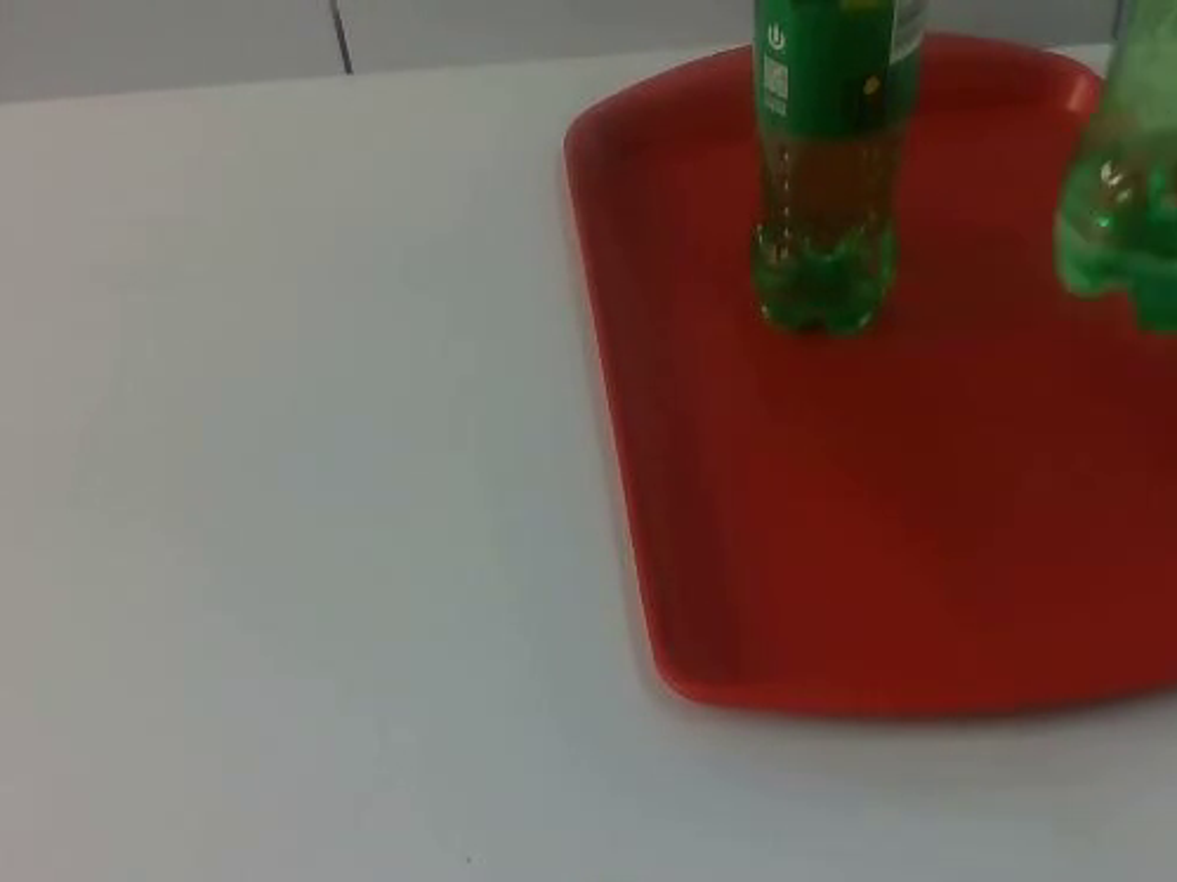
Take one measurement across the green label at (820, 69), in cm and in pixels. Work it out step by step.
True span ≈ 5.6 cm
Edge pixels: (755, 69), (918, 69)
Span in the image = 918 - 755 = 163 px
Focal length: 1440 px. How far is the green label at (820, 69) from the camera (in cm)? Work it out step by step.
Depth = focal length · true span / span in the image = 1440 · 5.6 / 163 = 49.5 cm
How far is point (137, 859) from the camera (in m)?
0.44
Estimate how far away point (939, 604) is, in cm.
49.8
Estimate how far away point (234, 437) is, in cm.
56.1
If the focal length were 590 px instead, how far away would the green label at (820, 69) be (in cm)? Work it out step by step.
Depth = focal length · true span / span in the image = 590 · 5.6 / 163 = 20.3 cm
